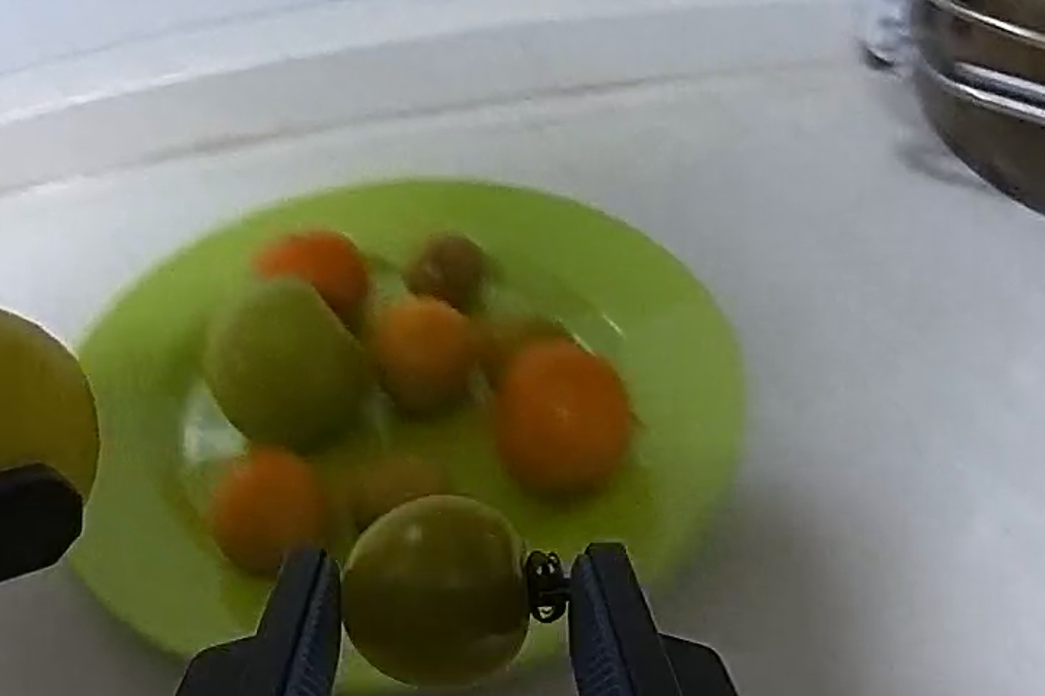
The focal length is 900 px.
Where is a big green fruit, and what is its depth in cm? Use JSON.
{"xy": [291, 380], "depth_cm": 25.2}
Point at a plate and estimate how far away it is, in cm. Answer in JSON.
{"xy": [567, 261], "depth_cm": 32.1}
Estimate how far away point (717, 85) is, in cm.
45.9
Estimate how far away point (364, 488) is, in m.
0.237
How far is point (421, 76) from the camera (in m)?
0.440
